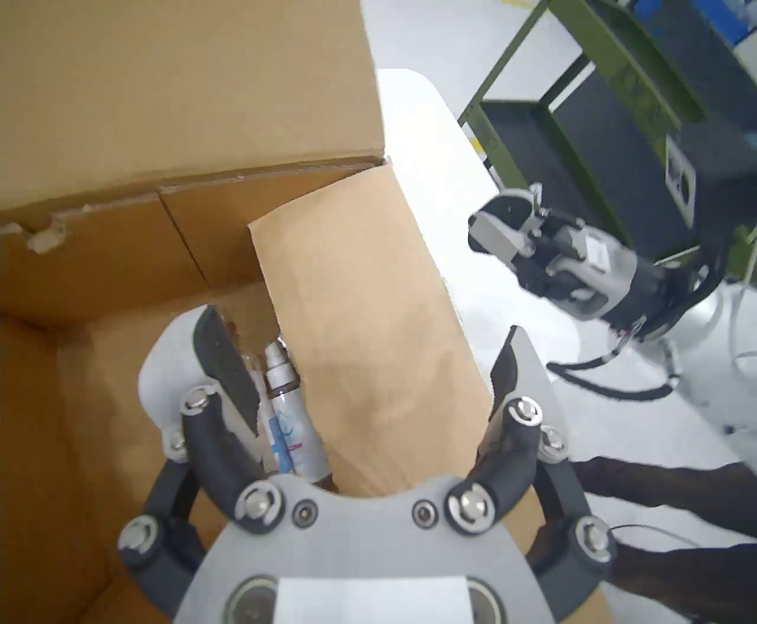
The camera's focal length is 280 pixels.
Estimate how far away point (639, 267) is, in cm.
19.8
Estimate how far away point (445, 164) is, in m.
0.470
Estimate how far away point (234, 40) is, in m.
0.152
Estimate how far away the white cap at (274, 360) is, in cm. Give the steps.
Physical size ≈ 4.2 cm
Edge pixels: (268, 345), (285, 384)
Apparent size = sqrt((285 - 268)^2 + (384 - 345)^2) = 43 px
Distance = focal length * physical size / apparent size = 280 * 4.2 / 43 = 27.3 cm
